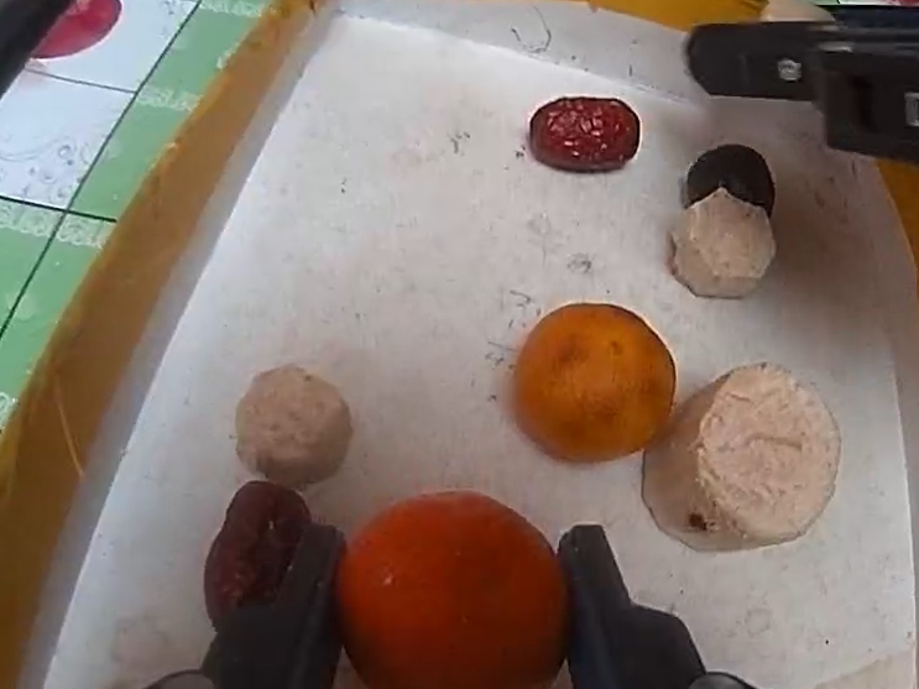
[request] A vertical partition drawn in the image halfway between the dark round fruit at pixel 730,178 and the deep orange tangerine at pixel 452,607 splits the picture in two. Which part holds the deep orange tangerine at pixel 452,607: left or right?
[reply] left
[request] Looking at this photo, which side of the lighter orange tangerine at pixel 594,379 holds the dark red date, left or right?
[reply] left
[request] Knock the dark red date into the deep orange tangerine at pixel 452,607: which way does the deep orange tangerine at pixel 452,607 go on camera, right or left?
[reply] right
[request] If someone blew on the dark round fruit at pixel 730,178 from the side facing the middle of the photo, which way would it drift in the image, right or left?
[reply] right
